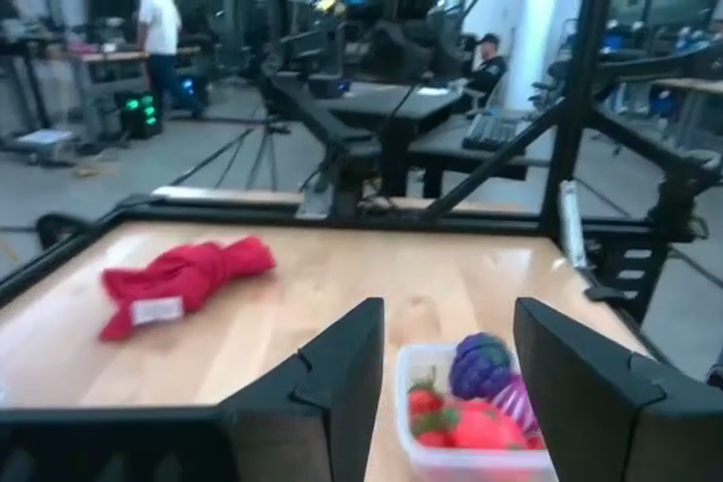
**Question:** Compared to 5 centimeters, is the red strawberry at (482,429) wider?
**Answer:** No.

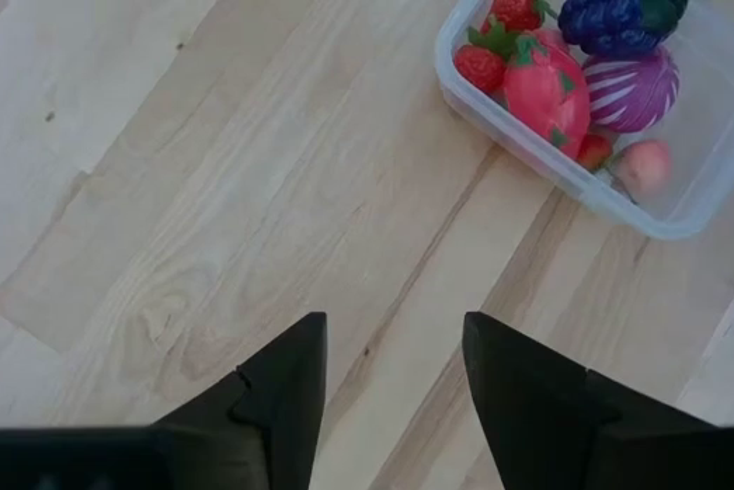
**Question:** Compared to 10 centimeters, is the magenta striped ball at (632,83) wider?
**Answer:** No.

